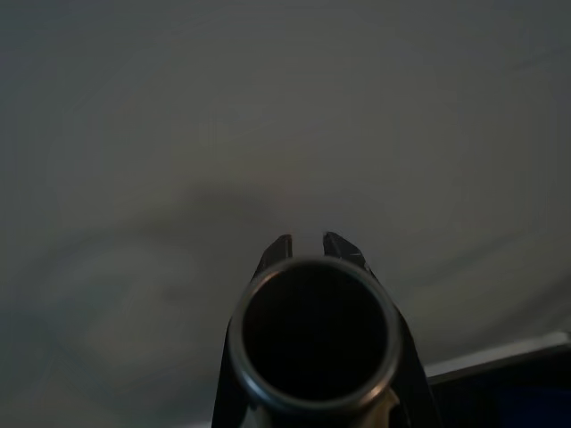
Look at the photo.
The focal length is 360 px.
Input: Estimate depth: point (x=331, y=274). I need it in inches. Just the number.
Output: 2.8
Input: Depth of point (x=346, y=242) from the viewer in inches? Just the number.
Output: 3.8
Input: What's the range from the camera to point (x=346, y=258) in inches? Just the number.
Output: 3.3
Input: What's the distance between point (x=346, y=242) and point (x=270, y=276) in inches? Just the number.
Output: 1.3
Input: Please tell me the depth of point (x=270, y=276) as seen from the camera. I need it in inches. Just the number.
Output: 2.8
